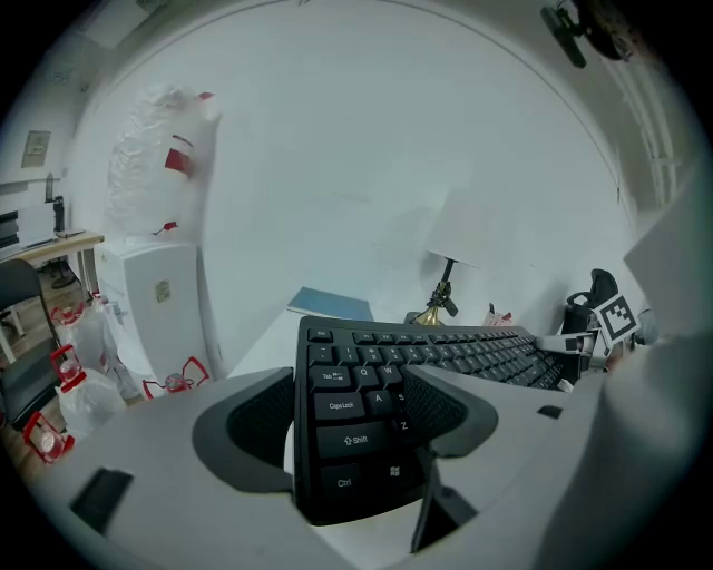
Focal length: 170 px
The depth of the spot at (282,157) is 16.1 in.
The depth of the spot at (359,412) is 3.5 in.
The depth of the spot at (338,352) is 4.5 in.
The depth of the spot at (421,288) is 20.7 in.
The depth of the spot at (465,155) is 15.9 in.
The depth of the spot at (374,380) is 4.1 in.
